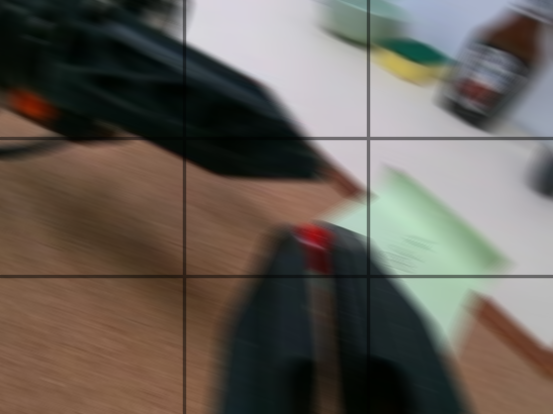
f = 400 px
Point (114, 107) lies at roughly 0.111 m from the camera.
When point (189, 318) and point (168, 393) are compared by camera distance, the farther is point (189, 318).
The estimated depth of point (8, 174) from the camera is 0.221 m.
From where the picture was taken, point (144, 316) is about 0.183 m away.
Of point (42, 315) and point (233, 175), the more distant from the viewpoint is point (42, 315).
